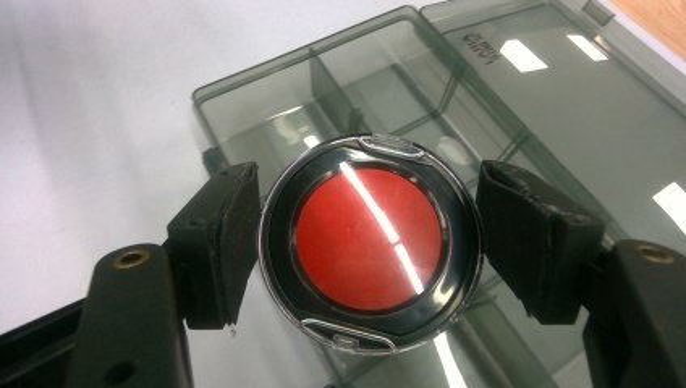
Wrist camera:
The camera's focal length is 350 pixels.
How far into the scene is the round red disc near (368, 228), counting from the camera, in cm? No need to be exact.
9 cm
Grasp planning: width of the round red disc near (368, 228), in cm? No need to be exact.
3 cm
